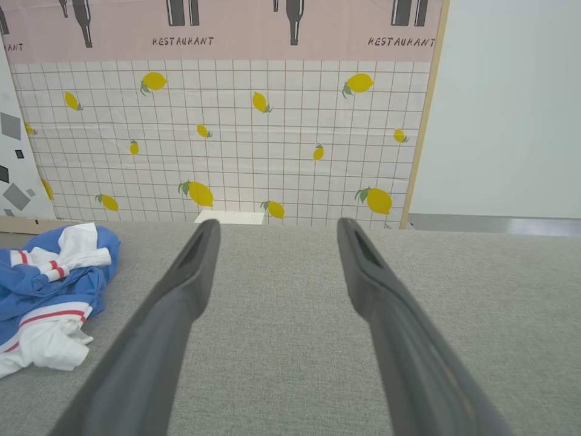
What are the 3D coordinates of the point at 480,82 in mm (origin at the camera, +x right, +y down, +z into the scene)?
(615, -440, 969)

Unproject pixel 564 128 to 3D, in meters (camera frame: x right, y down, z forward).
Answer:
(0.941, -0.306, 1.033)

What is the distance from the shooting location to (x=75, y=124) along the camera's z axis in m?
0.871

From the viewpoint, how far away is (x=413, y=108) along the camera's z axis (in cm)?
84.7

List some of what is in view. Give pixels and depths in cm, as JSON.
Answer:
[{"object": "garment", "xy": [10, 303], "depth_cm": 22.0}]

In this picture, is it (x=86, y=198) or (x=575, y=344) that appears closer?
(x=575, y=344)

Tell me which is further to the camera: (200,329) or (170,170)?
(170,170)

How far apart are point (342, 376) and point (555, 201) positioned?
1.341 meters

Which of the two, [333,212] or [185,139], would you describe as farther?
[333,212]

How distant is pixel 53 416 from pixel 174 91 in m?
0.835

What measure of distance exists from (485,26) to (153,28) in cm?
98.5

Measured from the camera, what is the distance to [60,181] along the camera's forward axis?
3.175 feet

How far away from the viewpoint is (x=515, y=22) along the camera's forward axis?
35.12 inches

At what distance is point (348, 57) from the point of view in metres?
0.789

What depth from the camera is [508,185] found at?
44.43 inches

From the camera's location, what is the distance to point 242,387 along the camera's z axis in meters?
0.226

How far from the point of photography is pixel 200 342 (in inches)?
10.19

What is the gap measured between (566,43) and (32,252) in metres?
1.438
